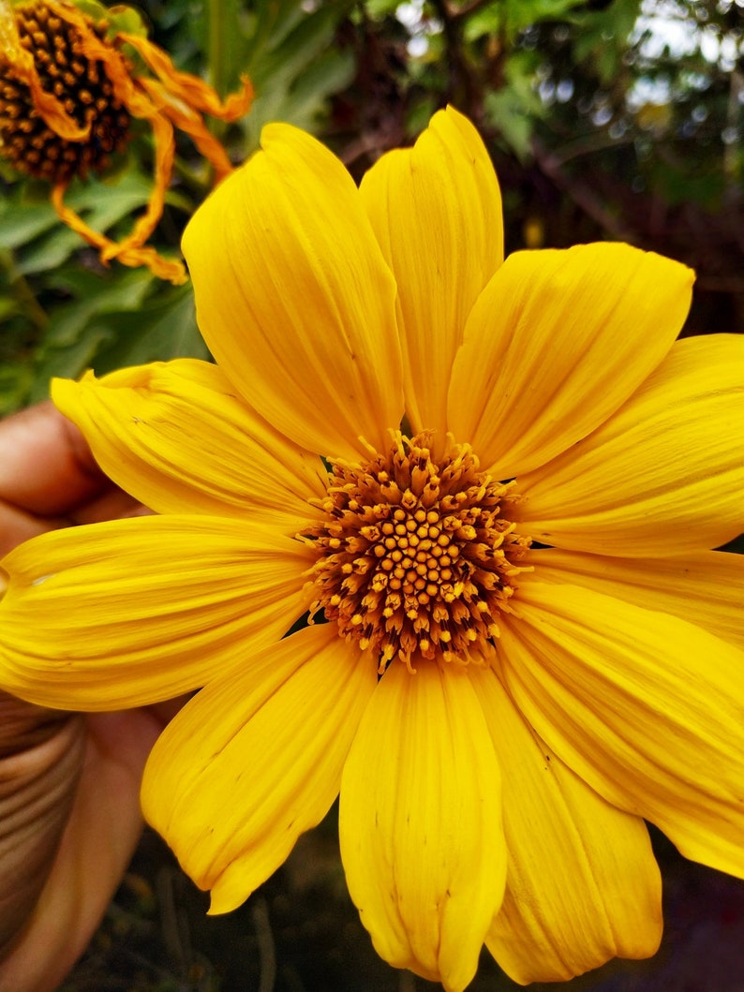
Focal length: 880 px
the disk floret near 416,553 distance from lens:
12 cm.
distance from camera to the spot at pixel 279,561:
13 cm.
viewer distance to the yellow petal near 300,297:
11 cm.
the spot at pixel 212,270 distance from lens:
11 cm.
